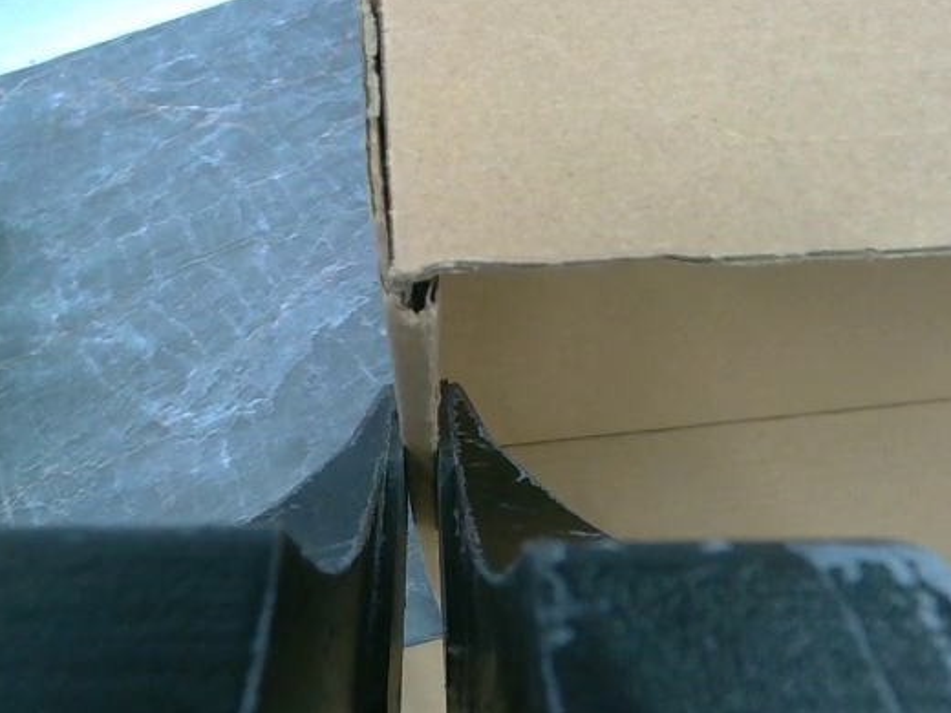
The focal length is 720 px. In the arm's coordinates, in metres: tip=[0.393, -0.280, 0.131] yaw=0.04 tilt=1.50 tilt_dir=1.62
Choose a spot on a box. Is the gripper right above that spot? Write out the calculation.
Box: pixel (690, 192)
Where the gripper would land: (424, 406)
Error right in the picture ~ 0.039 m
Error up in the picture ~ -0.013 m (measured parallel to the ground, though from here the point appears above the landing spot)
Picture right, in the arm's axes = (cos(yaw), sin(yaw)) = (cos(0.04), sin(0.04)) = (0.999, 0.040)
Picture up, in the arm's axes = (-sin(yaw), cos(yaw)) = (-0.040, 0.999)
Move = error right * picture right + error up * picture up = 0.039 * (0.999, 0.040) + (-0.013) * (-0.040, 0.999) = (0.039, -0.011) m
New position = tip + move = (0.393, -0.280) + (0.039, -0.011) = (0.432, -0.291) m
Distance to move = sqrt(0.039**2 + (-0.011)**2) = 0.041 m
Lined up (within 0.02 m)? 0.041 >= 0.02, so no
